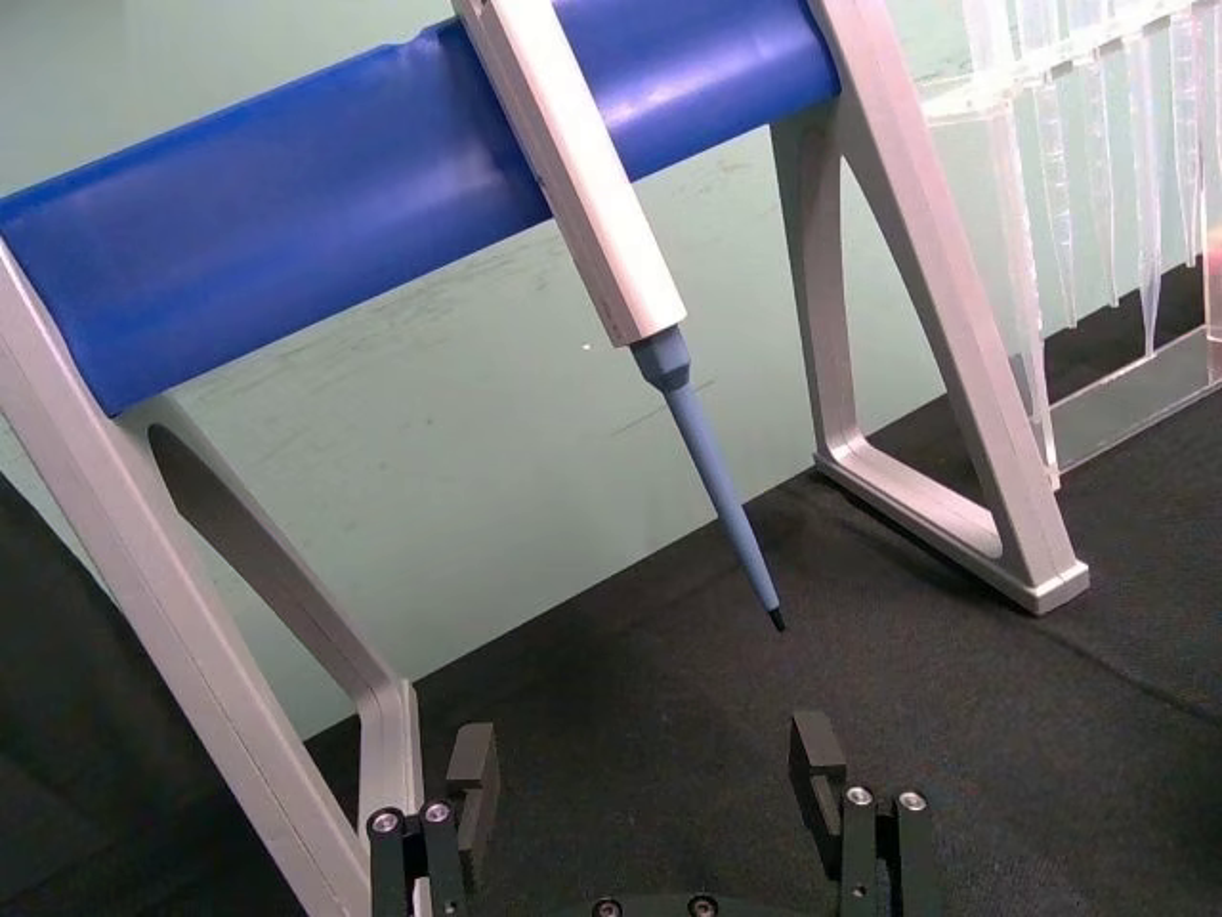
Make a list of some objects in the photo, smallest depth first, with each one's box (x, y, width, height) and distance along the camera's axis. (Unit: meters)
1. white pipette: [454, 0, 331, 630]; 0.210 m
2. clear plastic pipette: [962, 0, 98, 487]; 0.321 m
3. clear plastic pipette: [1170, 8, 33, 259]; 0.346 m
4. clear plastic pipette: [1115, 0, 46, 355]; 0.415 m

